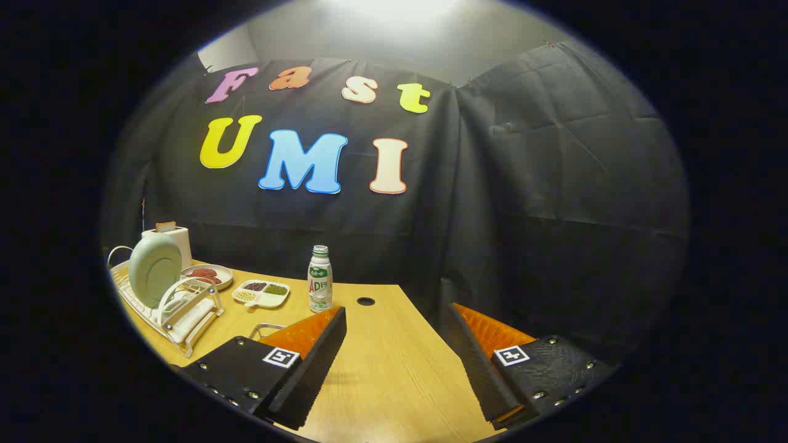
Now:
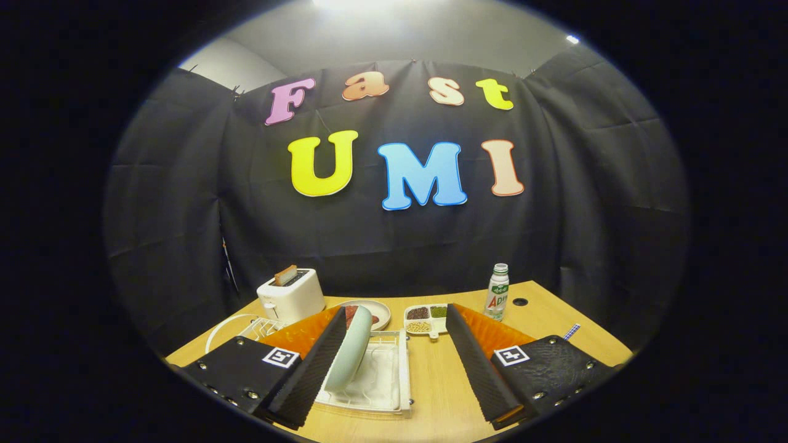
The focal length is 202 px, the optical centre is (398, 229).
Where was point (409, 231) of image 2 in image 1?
[278, 212]
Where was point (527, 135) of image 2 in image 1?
[430, 139]
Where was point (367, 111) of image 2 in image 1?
[280, 100]
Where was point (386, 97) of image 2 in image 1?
[301, 90]
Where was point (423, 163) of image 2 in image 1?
[306, 151]
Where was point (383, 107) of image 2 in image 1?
[293, 98]
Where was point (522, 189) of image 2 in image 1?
[403, 189]
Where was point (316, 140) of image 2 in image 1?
[230, 120]
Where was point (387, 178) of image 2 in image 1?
[269, 159]
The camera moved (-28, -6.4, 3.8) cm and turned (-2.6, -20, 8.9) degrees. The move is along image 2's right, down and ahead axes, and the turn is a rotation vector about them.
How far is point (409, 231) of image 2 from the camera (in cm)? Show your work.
In image 1: (278, 212)
Lens distortion: too large to triangulate
Depth ≈ 78.6 cm
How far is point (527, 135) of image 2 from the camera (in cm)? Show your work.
In image 1: (430, 139)
Lens distortion: too large to triangulate
Depth ≈ 77.9 cm
